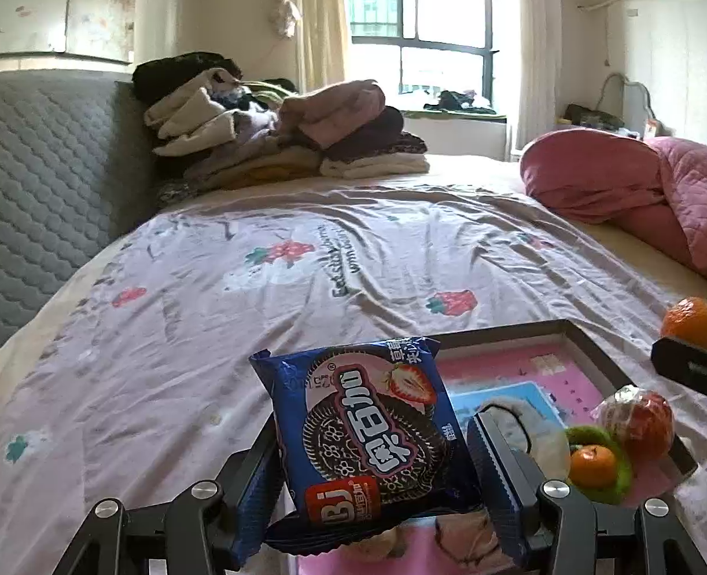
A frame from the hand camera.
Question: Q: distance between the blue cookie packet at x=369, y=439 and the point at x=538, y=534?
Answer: Around 0.052 m.

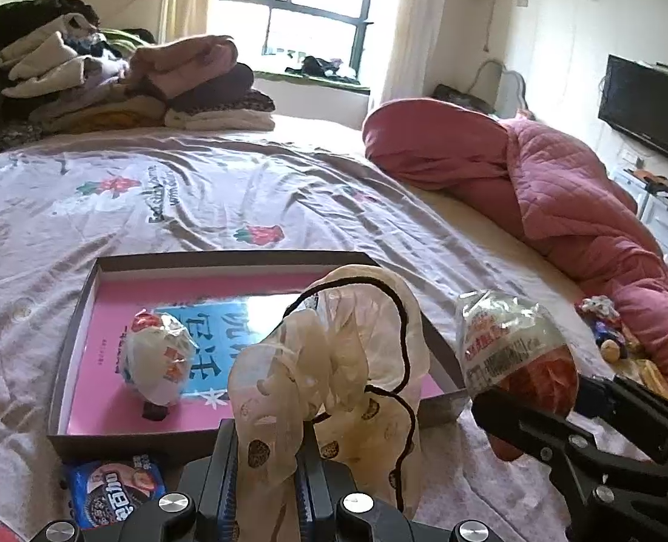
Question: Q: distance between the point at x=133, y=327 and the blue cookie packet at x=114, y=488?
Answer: Around 0.110 m.

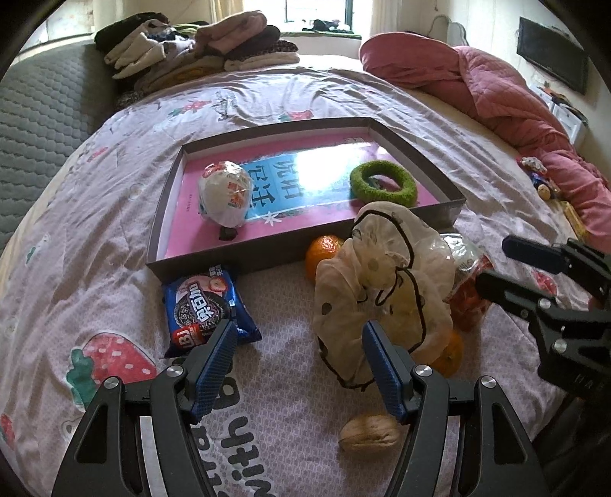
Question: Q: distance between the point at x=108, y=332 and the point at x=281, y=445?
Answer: Around 0.169 m.

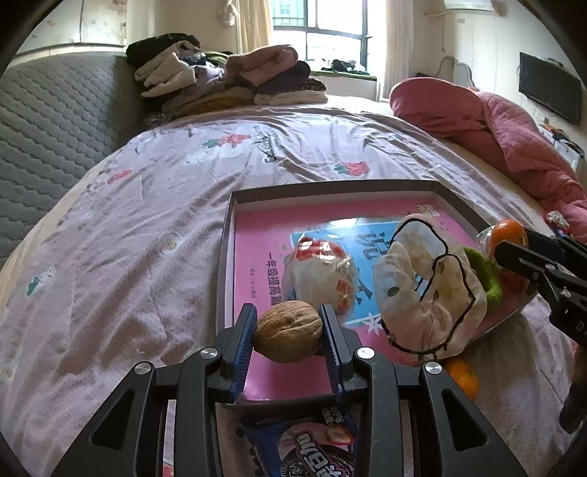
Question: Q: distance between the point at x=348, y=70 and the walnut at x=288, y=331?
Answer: Around 3.258 m.

